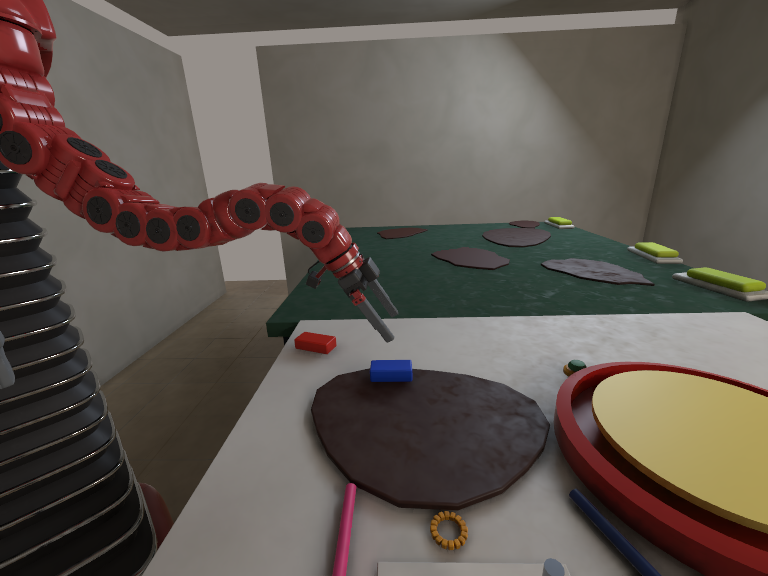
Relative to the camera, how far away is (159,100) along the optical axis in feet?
9.182

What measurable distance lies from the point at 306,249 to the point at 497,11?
2.549 m

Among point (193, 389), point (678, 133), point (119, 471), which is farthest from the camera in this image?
point (678, 133)

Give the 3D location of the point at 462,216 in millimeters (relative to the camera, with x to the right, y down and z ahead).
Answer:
(738, -672, 3321)

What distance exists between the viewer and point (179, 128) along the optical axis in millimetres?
3049

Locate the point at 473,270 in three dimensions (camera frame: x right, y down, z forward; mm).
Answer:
(393, -77, 1553)

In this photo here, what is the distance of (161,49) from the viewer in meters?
2.837

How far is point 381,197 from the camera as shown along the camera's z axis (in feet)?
10.791

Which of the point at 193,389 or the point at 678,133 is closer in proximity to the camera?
the point at 193,389

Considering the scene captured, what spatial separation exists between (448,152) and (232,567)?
10.545 feet

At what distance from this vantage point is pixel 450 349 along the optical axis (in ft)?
2.957

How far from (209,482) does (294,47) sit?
3329mm

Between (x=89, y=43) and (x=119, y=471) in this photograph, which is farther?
(x=89, y=43)

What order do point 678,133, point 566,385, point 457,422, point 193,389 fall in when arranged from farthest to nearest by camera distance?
1. point 678,133
2. point 193,389
3. point 566,385
4. point 457,422

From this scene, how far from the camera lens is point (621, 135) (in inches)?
120.11

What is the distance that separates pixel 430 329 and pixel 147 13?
326.0 cm

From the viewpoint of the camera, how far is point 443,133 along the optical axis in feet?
10.147

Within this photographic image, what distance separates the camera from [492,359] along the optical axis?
33.41 inches

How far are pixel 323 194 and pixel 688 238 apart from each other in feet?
10.053

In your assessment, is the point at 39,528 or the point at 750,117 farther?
the point at 750,117

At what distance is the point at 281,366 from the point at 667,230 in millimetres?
3516

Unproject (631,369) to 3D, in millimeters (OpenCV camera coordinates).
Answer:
(509, 168, 727)

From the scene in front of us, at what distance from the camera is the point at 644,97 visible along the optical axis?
9.682 feet
